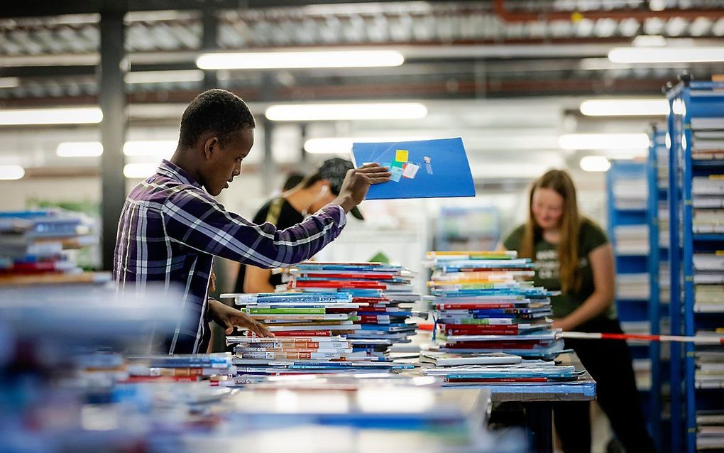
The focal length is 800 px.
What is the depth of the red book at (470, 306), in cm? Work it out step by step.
Opposite edges: (435, 306), (515, 306)
Physical size ≈ 30.5 cm
Size in pixels = 515 - 435 = 80 px
Depth = focal length * physical size / size in pixels = 800 * 30.5 / 80 = 305.0 cm
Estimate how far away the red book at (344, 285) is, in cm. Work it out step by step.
Opposite edges: (293, 283), (386, 285)
Physical size ≈ 35.7 cm
Size in pixels = sqrt((386 - 293)^2 + (285 - 283)^2) = 93 px
Depth = focal length * physical size / size in pixels = 800 * 35.7 / 93 = 307.1 cm
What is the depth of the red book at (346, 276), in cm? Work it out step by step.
Opposite edges: (300, 275), (392, 278)
Physical size ≈ 35.4 cm
Size in pixels = sqrt((392 - 300)^2 + (278 - 275)^2) = 92 px
Depth = focal length * physical size / size in pixels = 800 * 35.4 / 92 = 307.8 cm
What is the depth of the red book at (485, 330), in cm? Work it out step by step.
Opposite edges: (442, 329), (518, 330)
Physical size ≈ 28.6 cm
Size in pixels = sqrt((518 - 442)^2 + (330 - 329)^2) = 76 px
Depth = focal length * physical size / size in pixels = 800 * 28.6 / 76 = 301.1 cm
